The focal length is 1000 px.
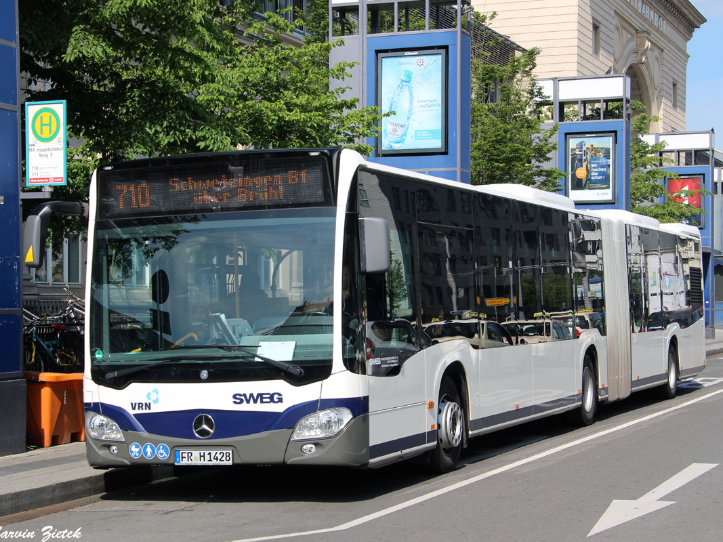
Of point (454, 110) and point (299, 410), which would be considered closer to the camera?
point (299, 410)

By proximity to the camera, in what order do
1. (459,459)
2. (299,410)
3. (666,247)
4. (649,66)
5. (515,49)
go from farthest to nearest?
(649,66), (515,49), (666,247), (459,459), (299,410)

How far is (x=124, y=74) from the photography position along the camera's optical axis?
47.9 ft

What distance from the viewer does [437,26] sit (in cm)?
2813

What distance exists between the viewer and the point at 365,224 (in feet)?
26.2

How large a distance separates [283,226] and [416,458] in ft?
9.48

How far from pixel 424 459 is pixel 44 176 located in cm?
504

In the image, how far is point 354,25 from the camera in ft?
89.9

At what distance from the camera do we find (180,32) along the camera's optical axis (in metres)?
12.8

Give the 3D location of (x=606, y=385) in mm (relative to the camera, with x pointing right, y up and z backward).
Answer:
(3709, -1726, -15012)

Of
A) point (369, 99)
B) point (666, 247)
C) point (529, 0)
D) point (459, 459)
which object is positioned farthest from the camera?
point (529, 0)

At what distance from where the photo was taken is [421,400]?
9.15 m

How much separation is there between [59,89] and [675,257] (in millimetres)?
11620

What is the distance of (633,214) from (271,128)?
6527mm

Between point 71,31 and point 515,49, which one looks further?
point 515,49

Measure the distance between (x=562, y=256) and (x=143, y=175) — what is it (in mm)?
6607

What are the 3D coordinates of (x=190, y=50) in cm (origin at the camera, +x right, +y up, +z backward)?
(-232, 299, -1354)

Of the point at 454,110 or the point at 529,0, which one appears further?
the point at 529,0

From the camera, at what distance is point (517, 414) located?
454 inches

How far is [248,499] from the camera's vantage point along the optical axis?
875cm

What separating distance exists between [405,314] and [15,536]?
3.66 meters

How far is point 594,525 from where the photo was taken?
23.7 ft

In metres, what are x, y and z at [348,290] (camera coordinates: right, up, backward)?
(-0.10, -0.16, -8.06)
